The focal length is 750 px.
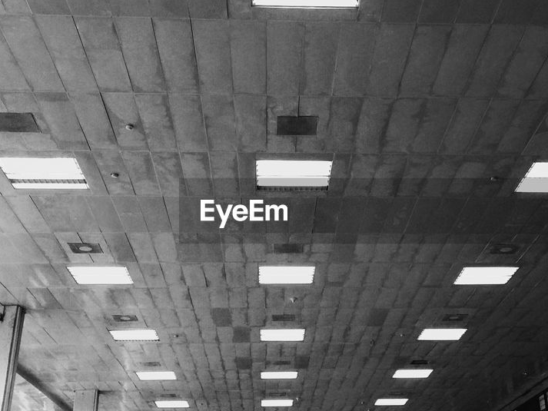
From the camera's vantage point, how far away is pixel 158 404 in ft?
98.6

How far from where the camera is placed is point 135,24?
9.24 metres

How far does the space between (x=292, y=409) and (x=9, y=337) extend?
51.3ft

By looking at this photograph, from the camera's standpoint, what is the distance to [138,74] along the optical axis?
10181 mm

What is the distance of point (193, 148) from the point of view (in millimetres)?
11875

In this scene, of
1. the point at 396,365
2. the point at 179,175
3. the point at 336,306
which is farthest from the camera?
the point at 396,365

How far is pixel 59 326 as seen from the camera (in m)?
20.6

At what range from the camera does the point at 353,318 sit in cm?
1994

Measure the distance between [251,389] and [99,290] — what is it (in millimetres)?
11614

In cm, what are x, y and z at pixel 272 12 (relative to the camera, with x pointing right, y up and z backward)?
(-1, 230, -897)

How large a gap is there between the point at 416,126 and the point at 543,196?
12.0 feet

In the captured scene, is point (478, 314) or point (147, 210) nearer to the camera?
point (147, 210)

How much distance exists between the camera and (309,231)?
1464 centimetres

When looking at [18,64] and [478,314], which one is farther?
[478,314]

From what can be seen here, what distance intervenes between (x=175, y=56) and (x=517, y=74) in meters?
4.63

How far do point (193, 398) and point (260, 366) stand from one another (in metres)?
5.46

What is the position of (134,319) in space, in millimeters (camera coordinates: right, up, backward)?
(-3633, -2988, -19912)

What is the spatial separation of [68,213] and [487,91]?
7.90 meters

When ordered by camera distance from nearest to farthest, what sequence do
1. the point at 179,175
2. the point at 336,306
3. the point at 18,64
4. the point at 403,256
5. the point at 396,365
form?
the point at 18,64 < the point at 179,175 < the point at 403,256 < the point at 336,306 < the point at 396,365

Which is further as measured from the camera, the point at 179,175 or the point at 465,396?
the point at 465,396

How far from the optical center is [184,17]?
9106 millimetres

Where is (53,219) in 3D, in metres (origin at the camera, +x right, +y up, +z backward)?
(-4.11, -0.26, -14.31)

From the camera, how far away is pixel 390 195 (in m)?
13.3
